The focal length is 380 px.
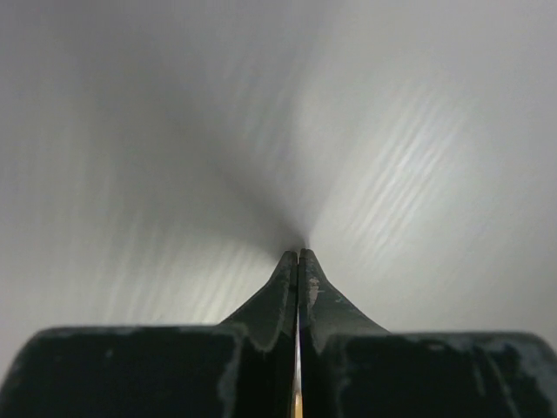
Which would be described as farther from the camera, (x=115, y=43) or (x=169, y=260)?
(x=169, y=260)

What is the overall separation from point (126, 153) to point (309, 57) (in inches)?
2.50

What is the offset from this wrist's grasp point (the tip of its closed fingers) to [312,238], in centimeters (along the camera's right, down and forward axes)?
(0.5, -0.8, -0.2)

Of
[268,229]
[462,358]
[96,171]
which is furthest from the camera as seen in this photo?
[268,229]

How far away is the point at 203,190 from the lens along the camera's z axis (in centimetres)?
13.0

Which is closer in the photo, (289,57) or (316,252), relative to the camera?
(289,57)

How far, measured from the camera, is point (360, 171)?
135 mm

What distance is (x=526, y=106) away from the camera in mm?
130

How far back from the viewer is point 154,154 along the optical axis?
0.12m

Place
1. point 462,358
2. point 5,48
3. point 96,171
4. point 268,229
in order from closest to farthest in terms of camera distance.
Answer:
1. point 462,358
2. point 5,48
3. point 96,171
4. point 268,229

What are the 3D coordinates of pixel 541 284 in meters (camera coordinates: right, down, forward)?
(0.136, 0.039, 0.184)

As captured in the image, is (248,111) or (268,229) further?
(268,229)

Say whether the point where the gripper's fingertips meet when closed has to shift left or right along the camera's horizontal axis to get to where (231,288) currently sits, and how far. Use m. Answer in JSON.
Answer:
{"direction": "left", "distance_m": 0.027}

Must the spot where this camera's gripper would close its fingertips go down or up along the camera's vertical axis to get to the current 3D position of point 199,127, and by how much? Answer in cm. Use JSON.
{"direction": "up", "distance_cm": 4.4}

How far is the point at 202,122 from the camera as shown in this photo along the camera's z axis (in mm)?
118

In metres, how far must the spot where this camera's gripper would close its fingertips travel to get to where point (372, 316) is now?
0.06

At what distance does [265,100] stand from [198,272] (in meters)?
0.07

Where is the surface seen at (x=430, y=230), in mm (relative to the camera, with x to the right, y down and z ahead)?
(64, 9, 154)

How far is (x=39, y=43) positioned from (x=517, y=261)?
0.20 metres

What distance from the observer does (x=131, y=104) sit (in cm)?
11.3

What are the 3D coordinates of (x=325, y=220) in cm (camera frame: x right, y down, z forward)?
(1.8, 0.5, 14.4)

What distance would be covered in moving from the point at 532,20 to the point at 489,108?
0.03 meters

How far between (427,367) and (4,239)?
14.3 cm

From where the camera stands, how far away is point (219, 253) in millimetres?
145

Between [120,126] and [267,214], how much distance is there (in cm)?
5.6

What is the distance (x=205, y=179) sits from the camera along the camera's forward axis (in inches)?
5.06

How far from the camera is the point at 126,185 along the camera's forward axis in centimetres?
12.6
